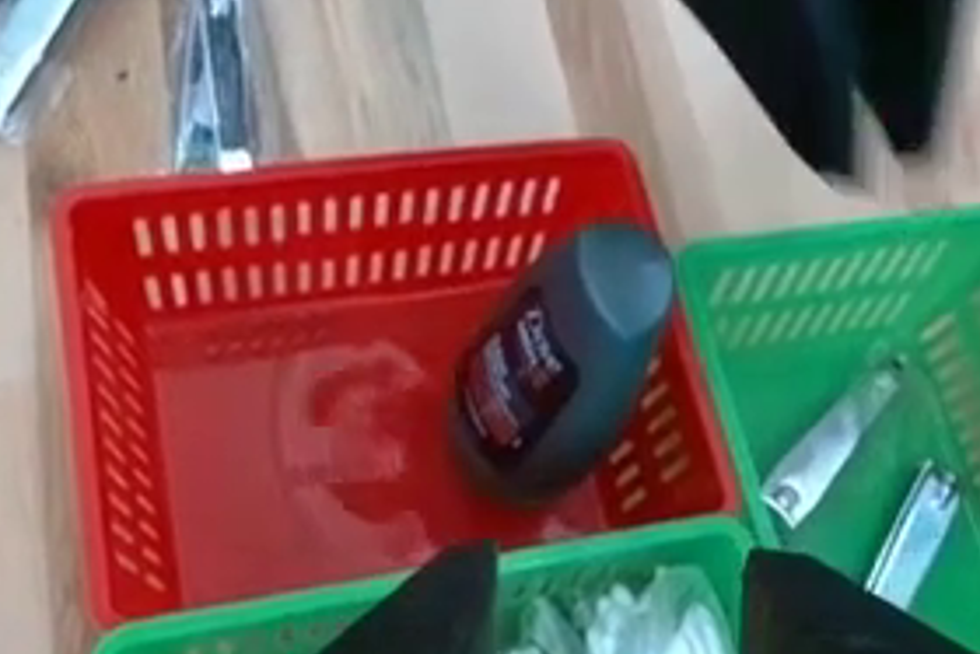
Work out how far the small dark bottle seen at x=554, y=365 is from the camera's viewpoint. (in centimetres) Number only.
24.7
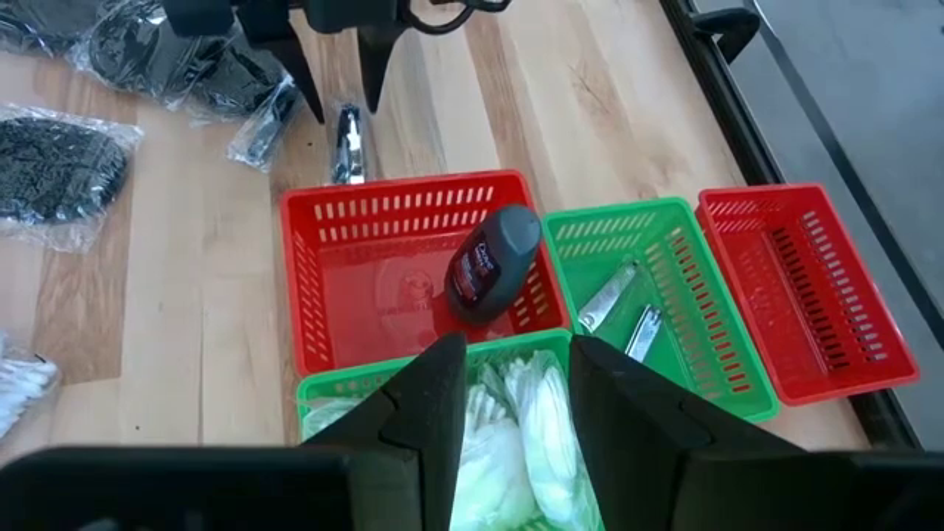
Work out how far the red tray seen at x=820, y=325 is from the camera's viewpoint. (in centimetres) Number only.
36.5
